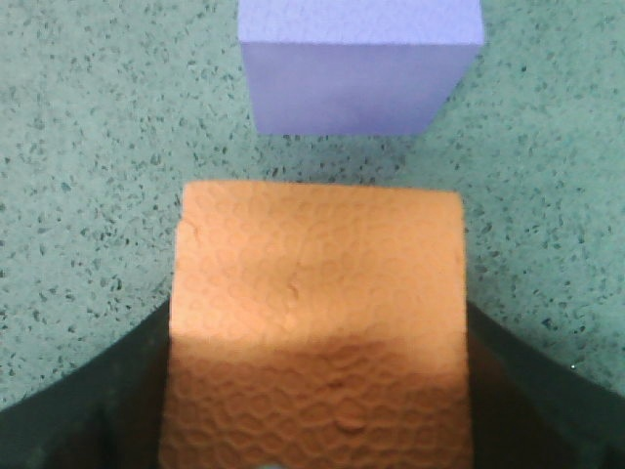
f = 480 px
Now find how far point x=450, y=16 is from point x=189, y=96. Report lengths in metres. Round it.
0.10 m
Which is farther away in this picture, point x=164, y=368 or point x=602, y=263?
point x=602, y=263
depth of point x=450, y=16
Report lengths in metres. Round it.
0.12 m
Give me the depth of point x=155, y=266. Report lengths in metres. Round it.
0.16 m
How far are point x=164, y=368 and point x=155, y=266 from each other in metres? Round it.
0.08 m
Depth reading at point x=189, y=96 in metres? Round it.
0.18 m
